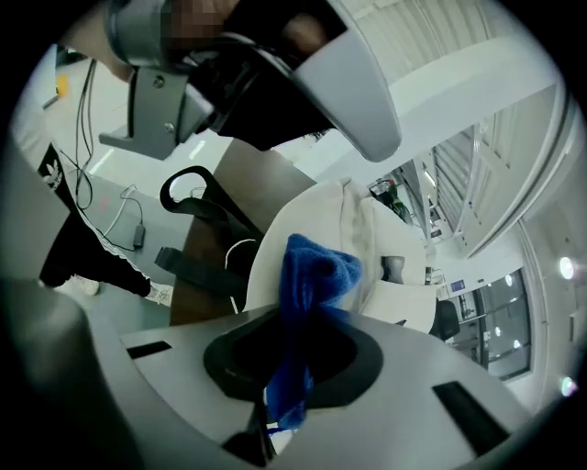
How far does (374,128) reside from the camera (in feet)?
0.173

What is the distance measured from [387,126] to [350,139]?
21mm

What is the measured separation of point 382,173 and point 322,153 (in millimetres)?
279

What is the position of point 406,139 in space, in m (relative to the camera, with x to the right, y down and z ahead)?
(0.395, -0.349, 0.357)

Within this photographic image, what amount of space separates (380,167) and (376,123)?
0.578 metres

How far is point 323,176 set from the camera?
536 millimetres

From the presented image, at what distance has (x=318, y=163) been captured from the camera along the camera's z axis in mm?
552

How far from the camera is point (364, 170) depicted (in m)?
0.503

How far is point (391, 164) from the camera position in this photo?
468mm

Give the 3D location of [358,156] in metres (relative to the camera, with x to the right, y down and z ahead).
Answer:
(0.227, -0.295, 0.447)

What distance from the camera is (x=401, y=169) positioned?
44.34 inches

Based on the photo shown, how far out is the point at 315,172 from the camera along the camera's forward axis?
1.817 ft

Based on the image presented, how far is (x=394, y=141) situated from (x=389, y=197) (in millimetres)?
1236

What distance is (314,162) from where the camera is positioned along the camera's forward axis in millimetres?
583
